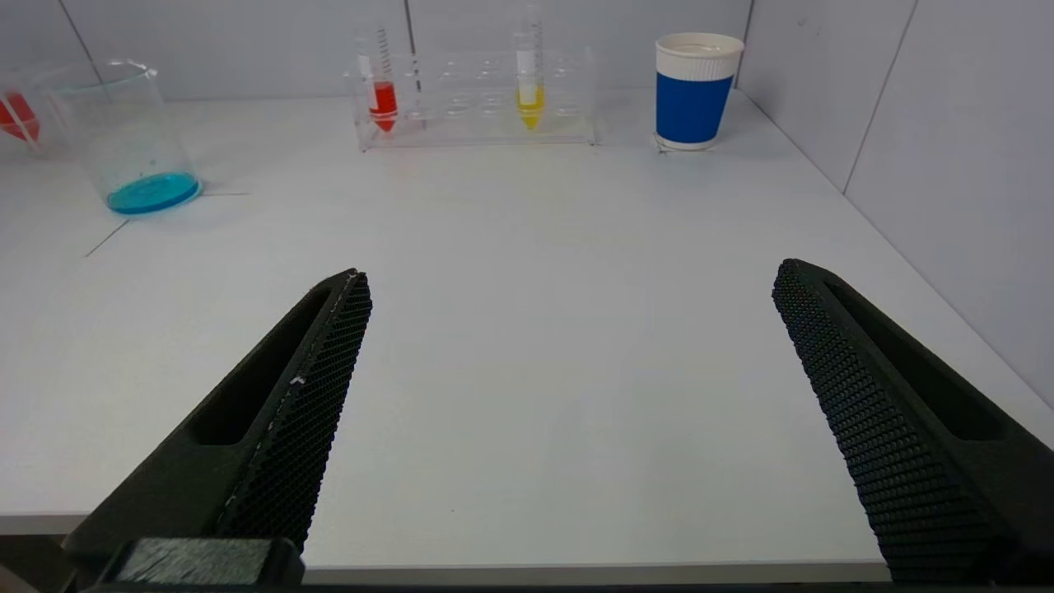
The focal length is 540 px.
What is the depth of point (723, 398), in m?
0.273
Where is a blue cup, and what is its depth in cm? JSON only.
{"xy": [697, 56], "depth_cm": 45.4}
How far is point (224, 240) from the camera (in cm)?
40.8
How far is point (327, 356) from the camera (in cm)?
10.2
